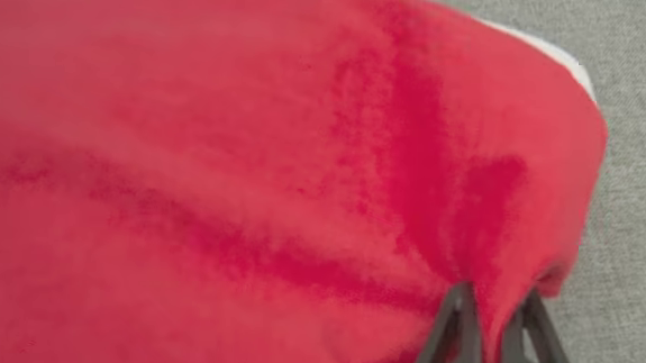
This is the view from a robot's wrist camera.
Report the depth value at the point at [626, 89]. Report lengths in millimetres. 159 mm
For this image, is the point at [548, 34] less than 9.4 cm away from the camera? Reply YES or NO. NO
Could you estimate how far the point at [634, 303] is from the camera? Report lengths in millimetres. 122 mm
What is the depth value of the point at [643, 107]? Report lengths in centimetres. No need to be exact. 16 cm
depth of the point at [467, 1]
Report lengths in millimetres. 179 mm
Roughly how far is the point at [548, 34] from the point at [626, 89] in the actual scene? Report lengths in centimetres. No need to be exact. 3 cm
